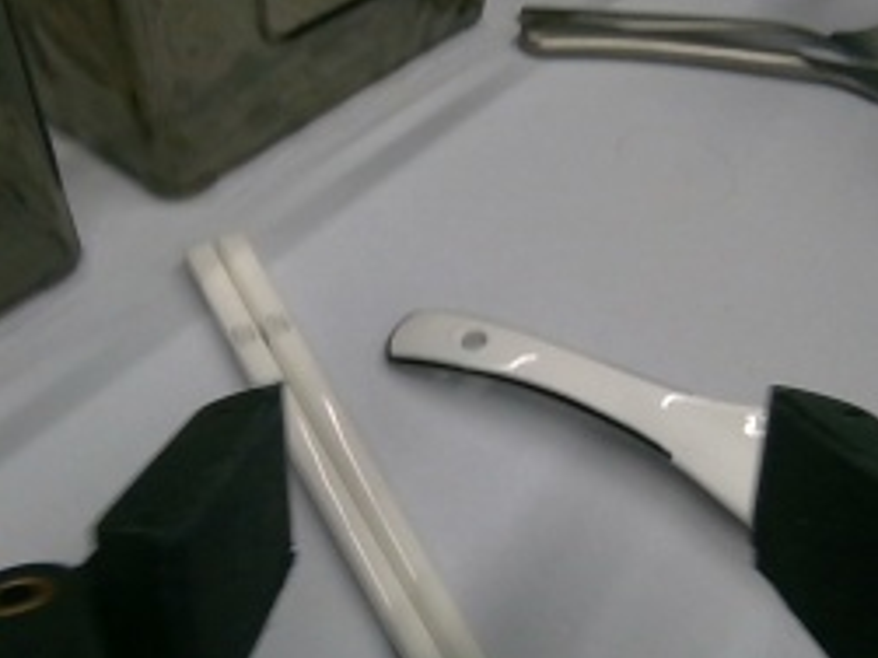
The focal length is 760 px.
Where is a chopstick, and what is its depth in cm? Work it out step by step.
Pixel: (418, 617)
Opposite edges: (341, 548), (402, 513)
Apparent size = √((402 - 341)² + (548 - 513)²) = 70 px
Physical size ≈ 1.4 cm
Distance = focal length × physical size / apparent size = 760 × 1.4 / 70 = 15.2 cm
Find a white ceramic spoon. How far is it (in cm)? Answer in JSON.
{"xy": [708, 432], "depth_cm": 16.7}
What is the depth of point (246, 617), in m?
0.080
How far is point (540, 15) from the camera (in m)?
0.281
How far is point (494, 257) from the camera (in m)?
0.206
